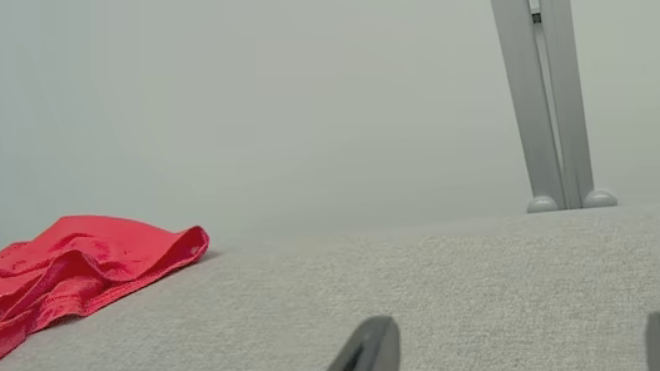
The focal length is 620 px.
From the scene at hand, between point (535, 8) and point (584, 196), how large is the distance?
0.218 m

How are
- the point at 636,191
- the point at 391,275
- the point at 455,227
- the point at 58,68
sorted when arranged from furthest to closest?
1. the point at 58,68
2. the point at 636,191
3. the point at 455,227
4. the point at 391,275

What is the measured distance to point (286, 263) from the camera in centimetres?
45.8

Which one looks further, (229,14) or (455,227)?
(229,14)

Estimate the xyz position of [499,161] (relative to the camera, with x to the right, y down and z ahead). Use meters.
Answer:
(0.196, -0.031, 0.718)

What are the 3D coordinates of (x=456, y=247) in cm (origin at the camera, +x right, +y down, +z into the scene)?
(7.9, 3.9, 39.2)

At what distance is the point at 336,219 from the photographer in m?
0.859

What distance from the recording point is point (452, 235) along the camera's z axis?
41.5cm

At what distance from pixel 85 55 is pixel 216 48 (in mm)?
194

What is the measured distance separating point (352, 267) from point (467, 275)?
3.51 inches

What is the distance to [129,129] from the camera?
0.941 meters

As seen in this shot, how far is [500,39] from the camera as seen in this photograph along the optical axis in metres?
0.657

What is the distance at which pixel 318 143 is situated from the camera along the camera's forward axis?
2.683 ft

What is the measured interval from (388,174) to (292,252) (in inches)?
13.45

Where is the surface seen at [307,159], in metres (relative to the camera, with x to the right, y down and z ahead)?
(-0.025, -0.031, 0.836)

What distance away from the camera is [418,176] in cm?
77.6

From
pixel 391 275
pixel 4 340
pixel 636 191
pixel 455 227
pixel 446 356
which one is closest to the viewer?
pixel 446 356

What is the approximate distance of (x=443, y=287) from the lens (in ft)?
1.145

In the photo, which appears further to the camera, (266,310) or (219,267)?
(219,267)

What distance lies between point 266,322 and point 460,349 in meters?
0.135

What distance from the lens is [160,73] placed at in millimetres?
871

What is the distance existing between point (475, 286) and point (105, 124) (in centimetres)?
73.3
